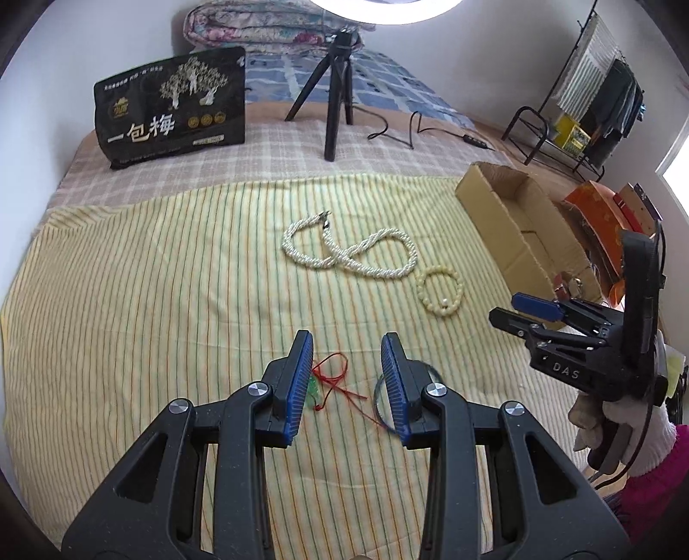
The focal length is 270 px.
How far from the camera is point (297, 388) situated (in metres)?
0.08

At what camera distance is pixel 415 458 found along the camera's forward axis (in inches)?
6.88

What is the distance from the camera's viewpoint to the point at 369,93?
612 mm

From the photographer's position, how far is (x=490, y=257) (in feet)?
1.04

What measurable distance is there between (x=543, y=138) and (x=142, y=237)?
6.758 feet

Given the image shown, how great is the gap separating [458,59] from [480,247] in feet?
5.73

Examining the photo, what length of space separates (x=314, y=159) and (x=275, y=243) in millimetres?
168

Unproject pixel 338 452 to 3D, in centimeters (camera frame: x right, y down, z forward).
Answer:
(-0.6, 13.9, 16.9)

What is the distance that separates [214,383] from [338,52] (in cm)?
41.6

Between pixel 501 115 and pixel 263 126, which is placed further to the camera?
pixel 501 115

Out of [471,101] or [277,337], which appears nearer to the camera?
[277,337]

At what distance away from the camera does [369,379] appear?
0.674 ft

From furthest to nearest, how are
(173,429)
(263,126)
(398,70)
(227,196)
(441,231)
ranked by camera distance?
(398,70)
(263,126)
(441,231)
(227,196)
(173,429)

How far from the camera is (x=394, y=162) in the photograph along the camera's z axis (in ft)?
1.27

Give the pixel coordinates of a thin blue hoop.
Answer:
(379, 403)

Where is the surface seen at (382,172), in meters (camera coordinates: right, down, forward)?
(0.053, -0.143, 0.361)

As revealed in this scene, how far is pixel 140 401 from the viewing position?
146 mm

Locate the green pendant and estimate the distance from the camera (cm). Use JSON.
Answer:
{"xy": [334, 379], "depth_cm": 20.0}

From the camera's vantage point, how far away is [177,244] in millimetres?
230
